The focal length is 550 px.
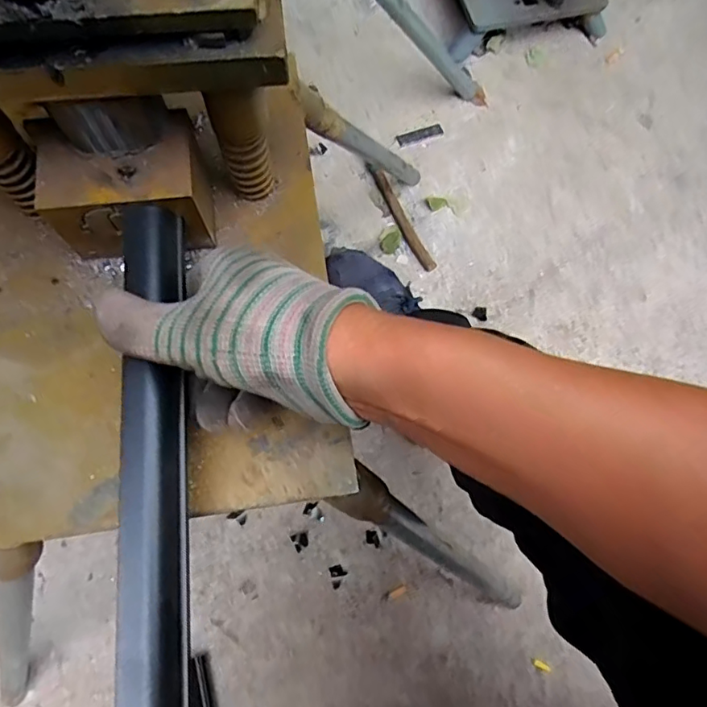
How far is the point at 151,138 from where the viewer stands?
0.30m

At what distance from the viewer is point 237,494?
316 millimetres

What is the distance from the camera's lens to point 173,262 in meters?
0.31

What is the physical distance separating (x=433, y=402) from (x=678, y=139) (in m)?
0.89

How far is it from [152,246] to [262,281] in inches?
3.71

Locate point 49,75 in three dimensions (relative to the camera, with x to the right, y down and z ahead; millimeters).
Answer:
(-133, -121, 240)

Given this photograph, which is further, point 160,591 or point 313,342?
point 160,591

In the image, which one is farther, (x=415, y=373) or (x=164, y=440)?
(x=164, y=440)

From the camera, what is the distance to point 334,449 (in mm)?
325

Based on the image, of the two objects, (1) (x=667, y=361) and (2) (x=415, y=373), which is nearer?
(2) (x=415, y=373)

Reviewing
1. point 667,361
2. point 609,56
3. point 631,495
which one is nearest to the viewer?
point 631,495

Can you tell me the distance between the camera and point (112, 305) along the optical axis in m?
0.27

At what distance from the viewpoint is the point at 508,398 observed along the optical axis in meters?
0.22

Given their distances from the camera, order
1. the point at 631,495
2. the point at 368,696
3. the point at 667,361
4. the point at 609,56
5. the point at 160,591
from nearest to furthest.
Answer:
1. the point at 631,495
2. the point at 160,591
3. the point at 368,696
4. the point at 667,361
5. the point at 609,56

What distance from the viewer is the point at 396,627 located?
2.144 feet

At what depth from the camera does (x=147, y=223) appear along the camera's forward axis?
12.04 inches

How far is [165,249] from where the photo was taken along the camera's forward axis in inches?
12.08

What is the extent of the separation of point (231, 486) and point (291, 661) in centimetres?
43.4

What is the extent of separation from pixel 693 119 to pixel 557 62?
0.23 m

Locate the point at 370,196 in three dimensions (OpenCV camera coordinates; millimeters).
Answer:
(26, -234, 820)

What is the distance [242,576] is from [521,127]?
76.4 cm

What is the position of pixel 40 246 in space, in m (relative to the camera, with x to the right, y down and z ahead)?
(-0.201, -0.069, 0.354)

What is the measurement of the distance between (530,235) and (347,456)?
1.971ft
